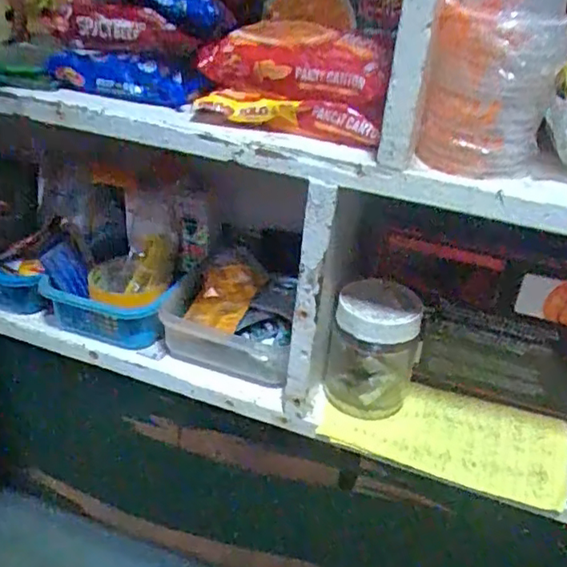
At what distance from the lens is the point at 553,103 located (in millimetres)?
370

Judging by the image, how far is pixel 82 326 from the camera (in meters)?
0.59

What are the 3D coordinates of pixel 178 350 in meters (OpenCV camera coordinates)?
(-0.099, 0.063, 0.562)

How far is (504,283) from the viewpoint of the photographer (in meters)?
0.49

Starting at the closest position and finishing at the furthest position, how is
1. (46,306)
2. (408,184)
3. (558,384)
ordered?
(408,184), (558,384), (46,306)

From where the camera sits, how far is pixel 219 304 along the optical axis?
0.58 meters

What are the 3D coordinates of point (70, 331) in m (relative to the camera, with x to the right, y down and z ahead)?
(-0.215, 0.048, 0.600)

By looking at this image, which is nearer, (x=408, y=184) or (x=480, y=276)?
(x=408, y=184)

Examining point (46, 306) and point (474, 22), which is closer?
point (474, 22)

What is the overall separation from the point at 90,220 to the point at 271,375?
30.9 cm

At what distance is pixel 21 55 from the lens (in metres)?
0.51

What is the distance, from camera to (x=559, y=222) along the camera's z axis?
0.36 m

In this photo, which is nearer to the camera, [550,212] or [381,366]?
[550,212]

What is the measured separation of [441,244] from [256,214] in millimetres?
262

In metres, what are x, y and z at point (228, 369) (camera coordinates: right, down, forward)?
(-0.052, 0.081, 0.561)

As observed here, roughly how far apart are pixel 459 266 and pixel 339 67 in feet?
0.63

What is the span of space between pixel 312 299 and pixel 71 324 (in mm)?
277

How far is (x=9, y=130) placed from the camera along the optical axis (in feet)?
1.84

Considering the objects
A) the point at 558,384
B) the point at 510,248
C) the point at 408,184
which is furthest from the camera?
the point at 558,384

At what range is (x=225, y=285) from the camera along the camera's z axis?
601 millimetres

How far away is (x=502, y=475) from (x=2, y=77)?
1.690ft

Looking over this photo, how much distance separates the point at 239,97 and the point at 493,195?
192 mm

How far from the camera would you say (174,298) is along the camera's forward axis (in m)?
0.57
